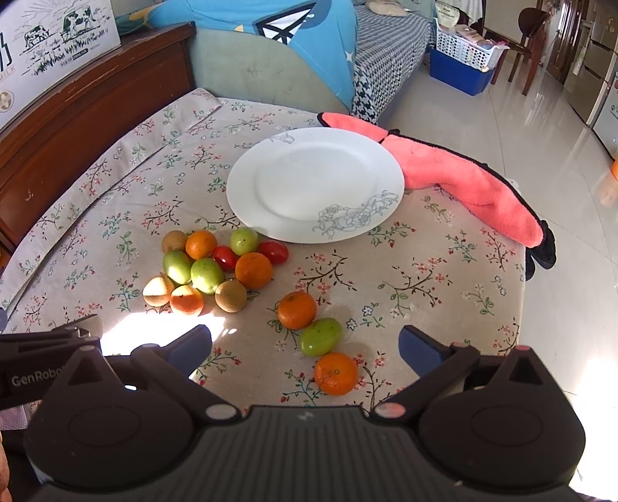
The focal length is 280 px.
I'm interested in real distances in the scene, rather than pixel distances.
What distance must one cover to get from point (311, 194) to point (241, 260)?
0.398 feet

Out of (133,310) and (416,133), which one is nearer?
(133,310)

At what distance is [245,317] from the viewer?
0.244 m

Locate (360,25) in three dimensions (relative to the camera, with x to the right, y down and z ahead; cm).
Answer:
(21.5, -89.6, 81.2)

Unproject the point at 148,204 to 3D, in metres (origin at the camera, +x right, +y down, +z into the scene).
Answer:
(-0.198, -0.072, 0.324)

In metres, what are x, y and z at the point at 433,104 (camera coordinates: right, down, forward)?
(0.647, -0.781, 1.185)

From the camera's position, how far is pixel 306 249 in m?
0.278

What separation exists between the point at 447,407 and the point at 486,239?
0.310m

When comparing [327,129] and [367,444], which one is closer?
[367,444]

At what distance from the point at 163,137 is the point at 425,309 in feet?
1.507

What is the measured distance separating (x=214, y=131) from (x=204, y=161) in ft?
0.303

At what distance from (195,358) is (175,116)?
0.463 meters

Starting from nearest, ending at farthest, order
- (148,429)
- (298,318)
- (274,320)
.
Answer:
1. (148,429)
2. (298,318)
3. (274,320)

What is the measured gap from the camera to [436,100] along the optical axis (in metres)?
1.215

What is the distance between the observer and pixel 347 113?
0.459 meters

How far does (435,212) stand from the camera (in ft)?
1.031

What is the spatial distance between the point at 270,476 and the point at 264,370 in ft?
0.621

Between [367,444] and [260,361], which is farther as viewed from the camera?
[260,361]

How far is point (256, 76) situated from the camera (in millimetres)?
436

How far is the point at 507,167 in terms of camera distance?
3.000ft

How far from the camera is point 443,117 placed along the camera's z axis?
1110 millimetres

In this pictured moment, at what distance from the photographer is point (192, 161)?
0.372 metres

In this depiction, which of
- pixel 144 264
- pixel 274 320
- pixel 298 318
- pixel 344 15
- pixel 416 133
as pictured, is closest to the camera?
pixel 298 318
